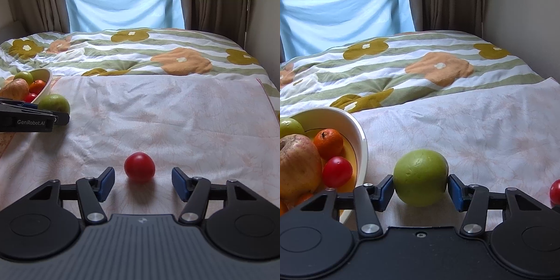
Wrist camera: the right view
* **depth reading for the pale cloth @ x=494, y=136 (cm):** 21
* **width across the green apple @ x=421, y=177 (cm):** 4
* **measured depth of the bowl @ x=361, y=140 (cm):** 17
